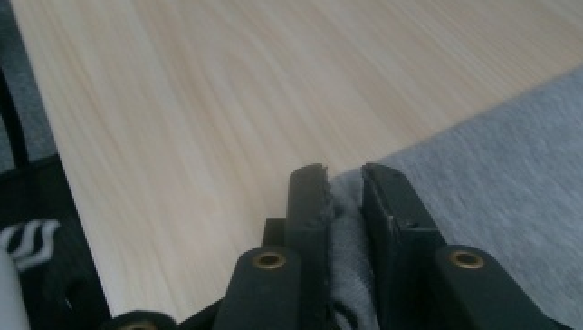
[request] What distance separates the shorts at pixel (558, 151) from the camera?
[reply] 110 millimeters
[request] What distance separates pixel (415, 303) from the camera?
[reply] 71 millimeters
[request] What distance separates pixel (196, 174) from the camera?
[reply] 128 millimeters
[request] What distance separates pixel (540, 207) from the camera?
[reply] 99 millimeters
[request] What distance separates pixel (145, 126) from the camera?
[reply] 139 millimeters
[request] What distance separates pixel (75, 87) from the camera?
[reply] 149 millimeters
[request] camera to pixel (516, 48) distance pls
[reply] 149 millimeters
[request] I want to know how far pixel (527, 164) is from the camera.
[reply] 108 millimeters
